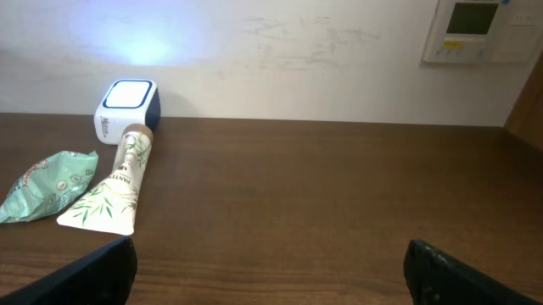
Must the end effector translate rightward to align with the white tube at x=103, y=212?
no
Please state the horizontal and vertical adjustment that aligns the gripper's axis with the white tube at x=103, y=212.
Shift 18.9 cm left and 12.0 cm down.
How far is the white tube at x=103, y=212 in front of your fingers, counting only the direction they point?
That'd be 18.0 cm.
